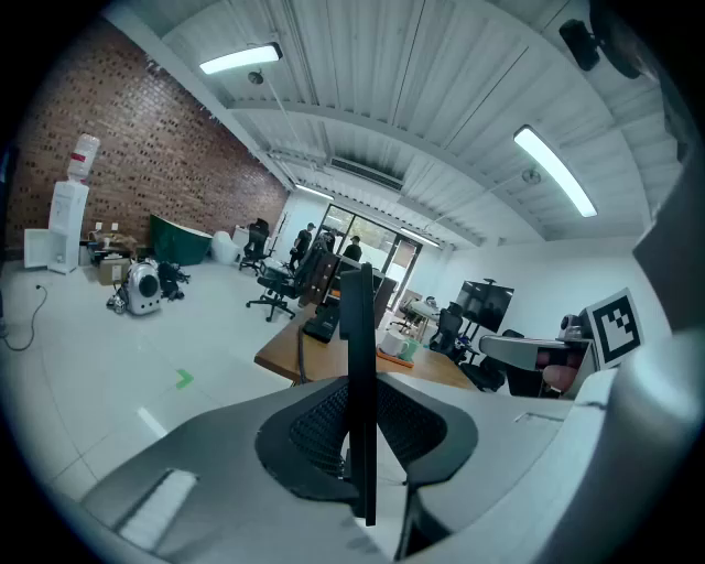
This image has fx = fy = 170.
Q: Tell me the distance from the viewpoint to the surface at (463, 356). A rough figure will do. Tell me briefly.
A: 7 feet, roughly.
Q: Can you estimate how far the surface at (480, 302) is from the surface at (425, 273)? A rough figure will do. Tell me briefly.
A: It's about 7 feet.
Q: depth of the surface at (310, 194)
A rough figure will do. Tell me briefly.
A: I'd estimate 15 feet.
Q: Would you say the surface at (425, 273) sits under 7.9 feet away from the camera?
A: no
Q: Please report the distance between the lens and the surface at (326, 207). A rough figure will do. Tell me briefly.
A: Somewhere near 15 feet.
